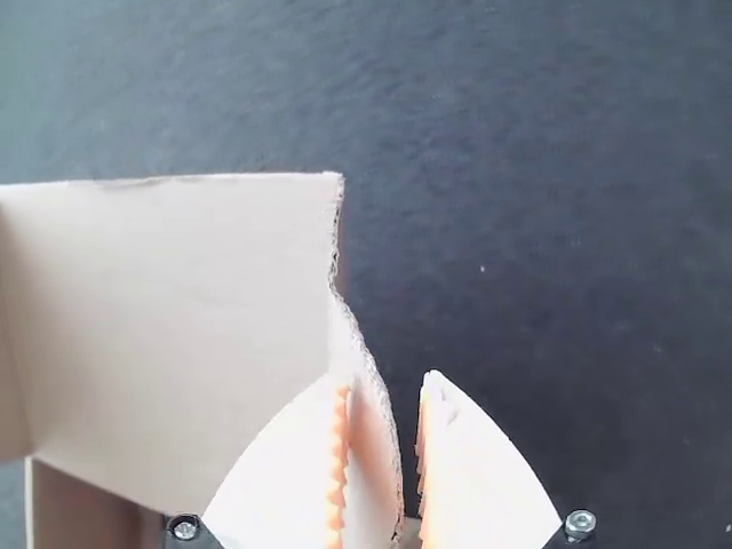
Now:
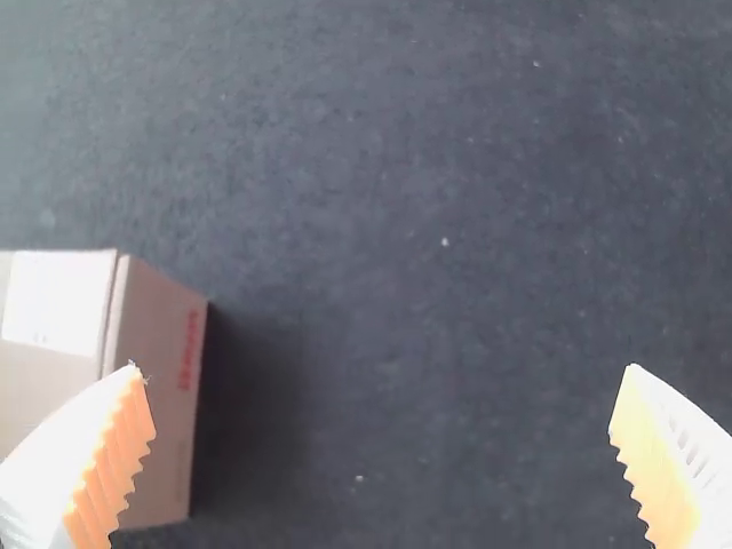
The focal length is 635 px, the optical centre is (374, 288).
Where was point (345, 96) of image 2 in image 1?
[654, 311]
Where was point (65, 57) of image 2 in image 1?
[222, 114]
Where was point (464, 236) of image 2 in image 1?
out of view
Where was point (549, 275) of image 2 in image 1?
out of view
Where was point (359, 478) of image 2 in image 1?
out of view
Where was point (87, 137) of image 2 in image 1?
hidden
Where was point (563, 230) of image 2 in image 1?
out of view
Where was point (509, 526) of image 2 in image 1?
out of view
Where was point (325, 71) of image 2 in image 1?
[629, 261]
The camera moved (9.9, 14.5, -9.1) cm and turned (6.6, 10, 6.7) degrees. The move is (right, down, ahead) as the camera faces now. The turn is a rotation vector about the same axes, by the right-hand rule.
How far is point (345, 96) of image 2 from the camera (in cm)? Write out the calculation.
In image 1: (654, 311)
Lens distortion: too large to triangulate
Depth ≈ 36.6 cm
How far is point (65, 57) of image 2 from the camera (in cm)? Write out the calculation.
In image 1: (222, 114)
Lens distortion: too large to triangulate
Depth ≈ 43.4 cm
